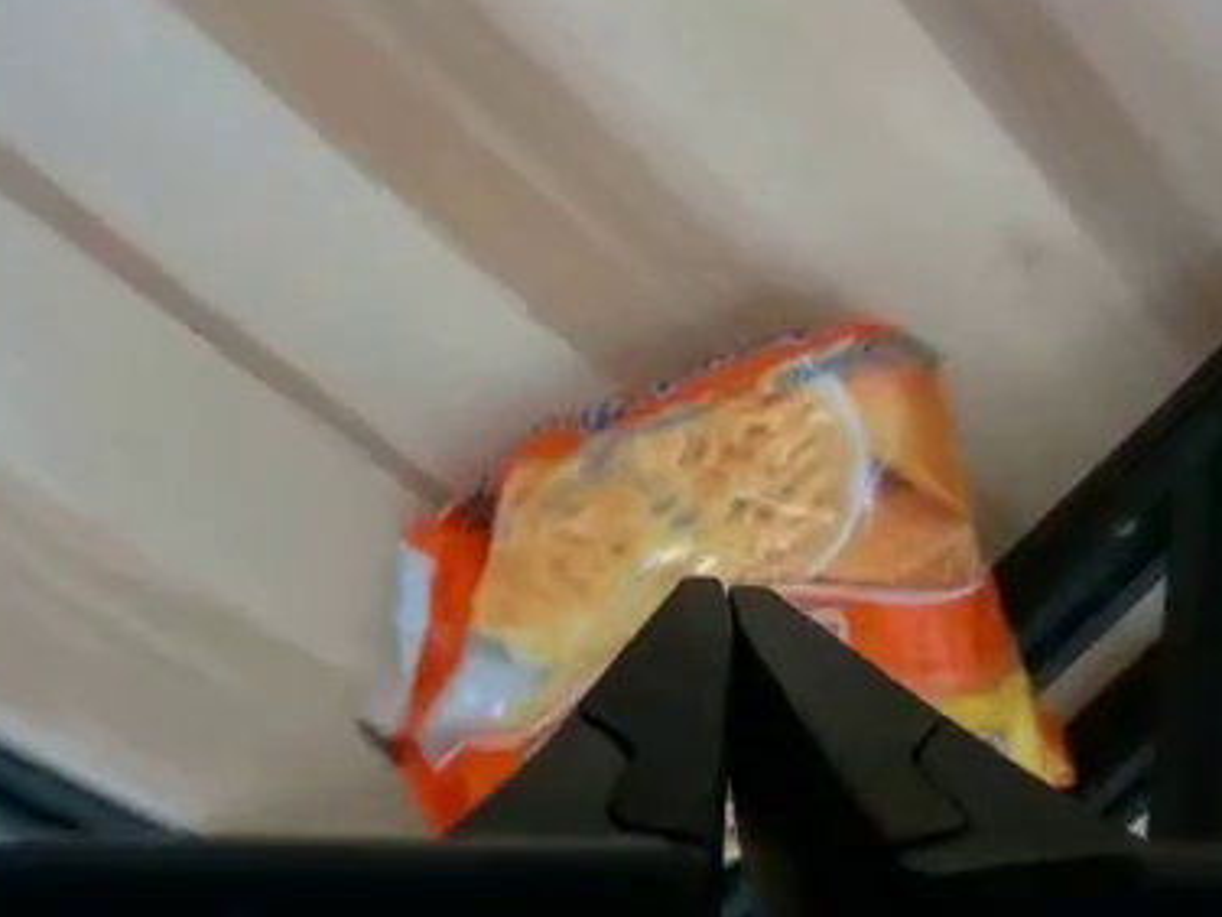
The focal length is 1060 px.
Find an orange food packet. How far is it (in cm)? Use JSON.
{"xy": [765, 473], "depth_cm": 19.0}
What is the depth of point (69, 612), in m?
0.21
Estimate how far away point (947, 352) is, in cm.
22.5
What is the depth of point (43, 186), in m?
0.18
